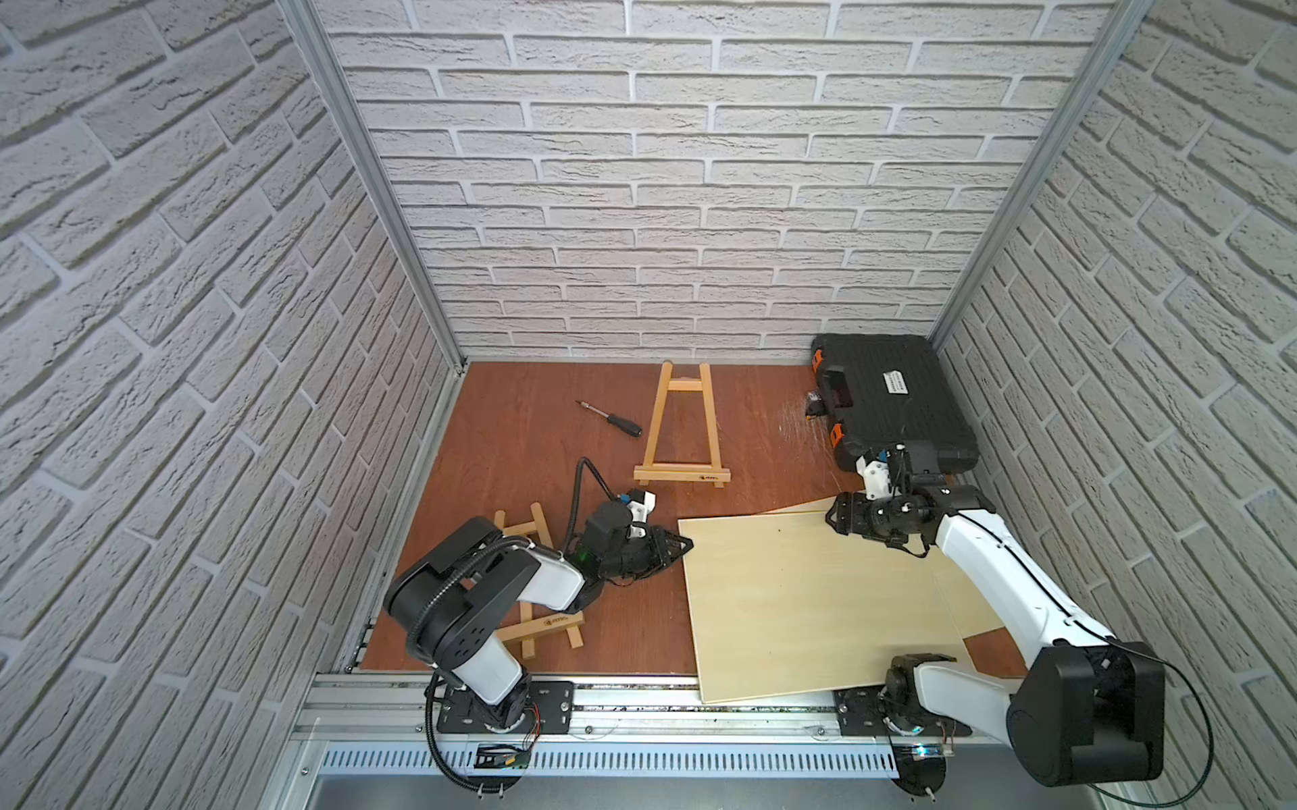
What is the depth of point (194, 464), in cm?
56.6
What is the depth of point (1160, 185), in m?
0.665
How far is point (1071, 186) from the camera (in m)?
0.822
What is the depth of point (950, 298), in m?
1.122
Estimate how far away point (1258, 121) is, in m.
0.552
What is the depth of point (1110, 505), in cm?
74.0
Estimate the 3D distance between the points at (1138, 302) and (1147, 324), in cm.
3.7
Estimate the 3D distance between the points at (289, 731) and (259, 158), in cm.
81.8
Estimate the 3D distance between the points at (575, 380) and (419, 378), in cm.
34.9
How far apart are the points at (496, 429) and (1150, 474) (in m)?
1.138
